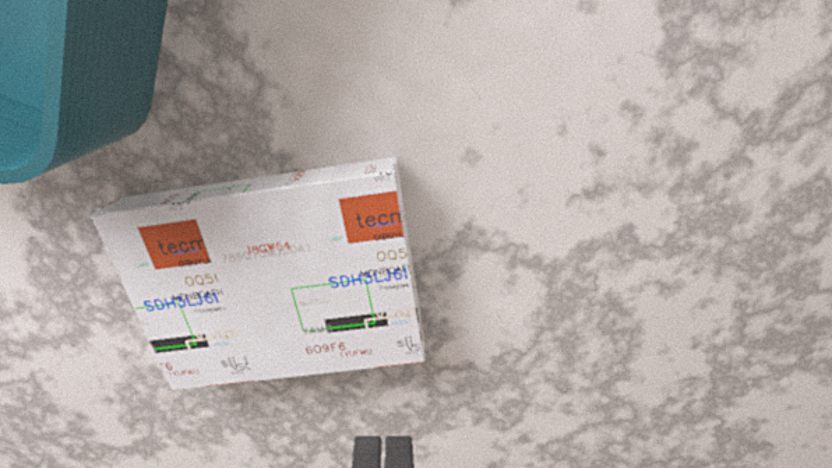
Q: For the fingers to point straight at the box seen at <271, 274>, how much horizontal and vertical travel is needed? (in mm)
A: 55 to the left, 18 up
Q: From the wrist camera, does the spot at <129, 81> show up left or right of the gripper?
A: left
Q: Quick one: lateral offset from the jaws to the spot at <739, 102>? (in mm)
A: 162 to the right
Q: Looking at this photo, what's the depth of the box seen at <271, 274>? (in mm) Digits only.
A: 240
